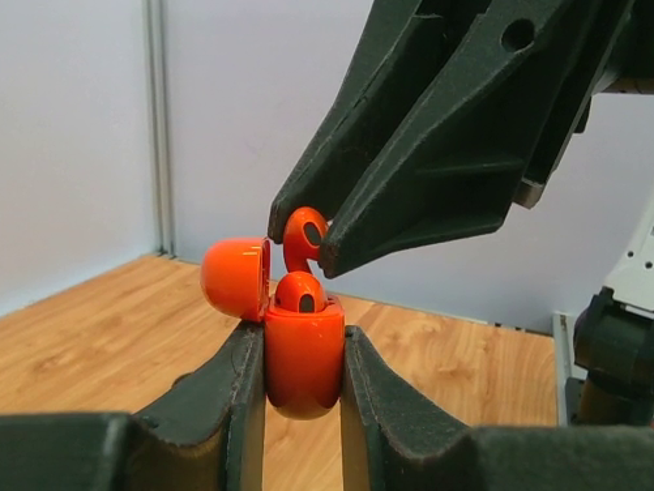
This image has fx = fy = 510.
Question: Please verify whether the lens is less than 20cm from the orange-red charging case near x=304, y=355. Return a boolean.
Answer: True

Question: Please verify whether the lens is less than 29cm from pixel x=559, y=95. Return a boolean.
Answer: True

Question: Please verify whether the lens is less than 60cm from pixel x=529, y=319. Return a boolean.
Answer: False

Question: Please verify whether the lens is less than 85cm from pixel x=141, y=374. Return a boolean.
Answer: True

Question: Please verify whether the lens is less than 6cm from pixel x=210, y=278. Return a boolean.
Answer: False

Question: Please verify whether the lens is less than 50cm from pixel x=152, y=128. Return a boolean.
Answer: False

